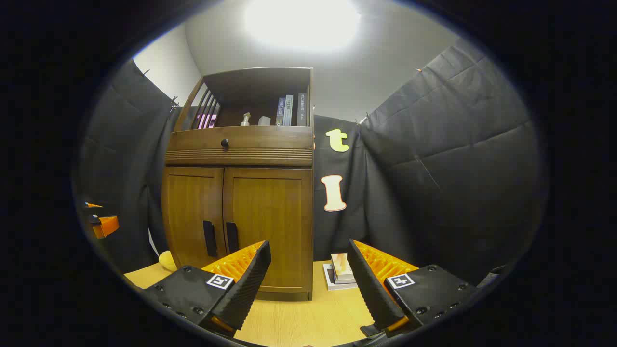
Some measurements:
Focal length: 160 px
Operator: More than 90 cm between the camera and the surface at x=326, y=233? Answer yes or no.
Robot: yes
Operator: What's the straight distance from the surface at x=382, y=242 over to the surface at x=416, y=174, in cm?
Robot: 57.6 cm
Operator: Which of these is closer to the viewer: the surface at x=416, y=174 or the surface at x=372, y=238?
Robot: the surface at x=416, y=174
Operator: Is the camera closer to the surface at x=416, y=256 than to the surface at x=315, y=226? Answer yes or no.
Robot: yes
